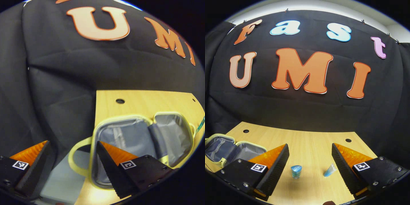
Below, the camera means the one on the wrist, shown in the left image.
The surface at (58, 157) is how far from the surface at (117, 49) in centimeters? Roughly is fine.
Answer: 107 cm
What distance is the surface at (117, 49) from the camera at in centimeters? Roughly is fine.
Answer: 41 cm
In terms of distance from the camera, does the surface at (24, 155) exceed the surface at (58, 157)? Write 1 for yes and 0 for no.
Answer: 0
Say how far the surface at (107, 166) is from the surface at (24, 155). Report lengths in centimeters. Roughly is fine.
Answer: 11 cm
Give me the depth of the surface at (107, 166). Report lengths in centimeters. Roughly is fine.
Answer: 9 cm
